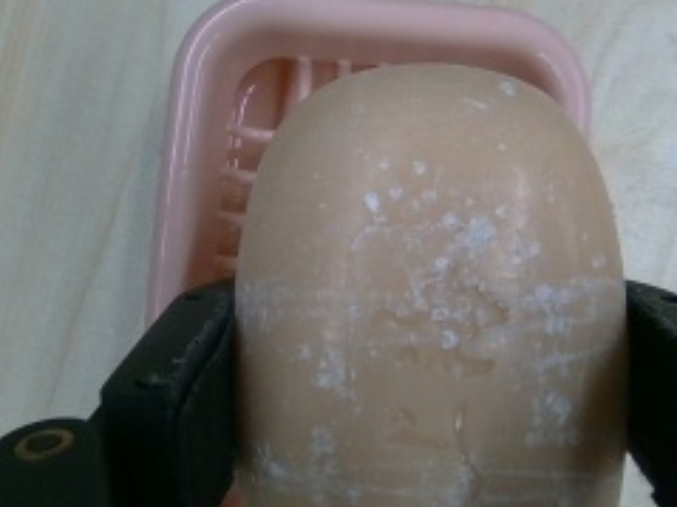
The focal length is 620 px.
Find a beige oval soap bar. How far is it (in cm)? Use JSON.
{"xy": [431, 287], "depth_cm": 7.4}
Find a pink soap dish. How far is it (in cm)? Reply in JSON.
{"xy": [276, 41], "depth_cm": 13.1}
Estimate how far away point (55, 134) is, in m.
0.15
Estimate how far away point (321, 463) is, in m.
0.08
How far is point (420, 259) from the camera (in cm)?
7.5
